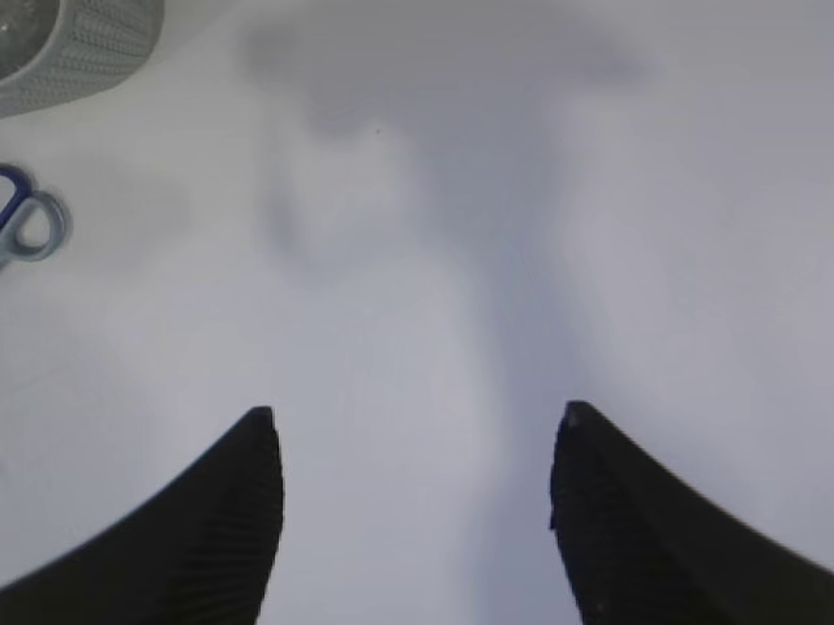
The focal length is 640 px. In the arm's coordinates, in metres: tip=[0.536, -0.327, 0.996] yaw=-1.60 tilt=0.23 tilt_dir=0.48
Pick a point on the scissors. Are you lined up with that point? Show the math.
Scissors: at (21, 201)
Where the gripper would land: (451, 251)
Error right in the image ≈ -0.211 m
Error up in the image ≈ 0.022 m
Image right, in the arm's axes = (cos(yaw), sin(yaw)) = (cos(-1.60), sin(-1.60)) = (-0.029, -1.000)
Image up, in the arm's axes = (-sin(yaw), cos(yaw)) = (1.000, -0.029)
Move = error right × image right + error up × image up = -0.211 × (-0.029, -1.000) + 0.022 × (1.000, -0.029) = (0.028, 0.210) m
New position = tip + move = (0.536, -0.327) + (0.028, 0.210) = (0.564, -0.117) m
Length of the move = √(0.028² + 0.210²) = 0.212 m
Lined up (within 0.02 m)? 0.212 ≥ 0.02, so no
